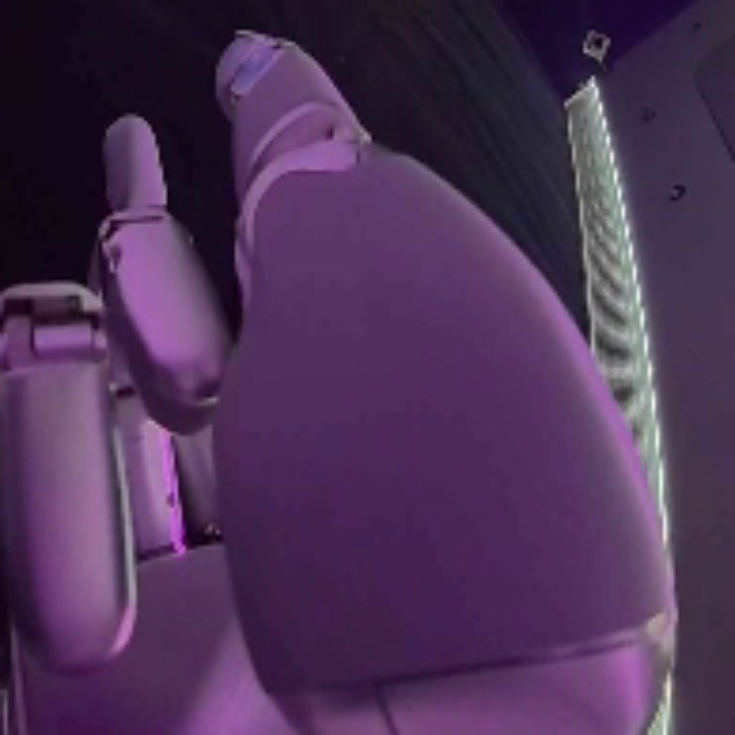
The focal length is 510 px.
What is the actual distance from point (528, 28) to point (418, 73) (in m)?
1.208

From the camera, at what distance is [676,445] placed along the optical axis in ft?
4.969

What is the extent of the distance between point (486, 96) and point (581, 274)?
70.0 cm

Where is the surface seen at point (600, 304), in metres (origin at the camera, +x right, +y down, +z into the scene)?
(0.913, -0.165, 1.918)

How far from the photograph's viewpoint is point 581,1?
2.198 meters

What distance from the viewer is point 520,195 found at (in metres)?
1.776

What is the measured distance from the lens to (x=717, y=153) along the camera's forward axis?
1.829 m

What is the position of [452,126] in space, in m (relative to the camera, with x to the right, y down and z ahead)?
(0.281, -0.591, 1.526)

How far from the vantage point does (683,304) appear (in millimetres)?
1689

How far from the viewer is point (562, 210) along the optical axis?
2046mm

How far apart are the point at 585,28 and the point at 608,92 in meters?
0.288

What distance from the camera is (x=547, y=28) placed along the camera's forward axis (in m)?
2.258

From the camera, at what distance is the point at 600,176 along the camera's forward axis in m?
2.180

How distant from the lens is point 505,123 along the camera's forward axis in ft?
6.066

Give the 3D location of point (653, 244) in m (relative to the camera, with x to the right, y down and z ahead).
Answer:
(1.147, -0.341, 1.874)

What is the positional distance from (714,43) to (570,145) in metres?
0.880
